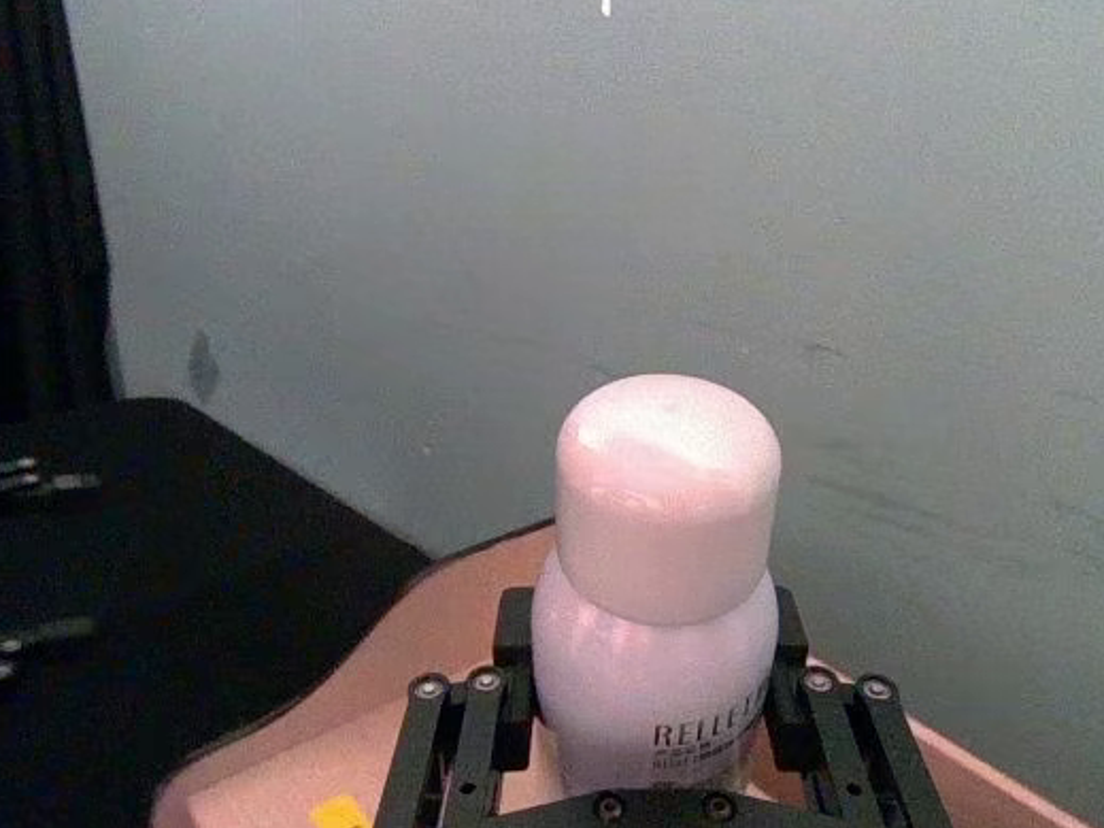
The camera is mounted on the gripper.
Find the distance between the cap near (x=666, y=458) and the camera. Answer in millimetres. Reply in plain English.
It's about 115 mm away.
Measure the width of the cap near (x=666, y=458) from the image. Answer in millimetres. Reply in plain English.
About 32 mm.
what is distance of the bottle near (x=651, y=603) to the camera
Answer in millimetres. Reply in plain English.
Roughly 120 mm.
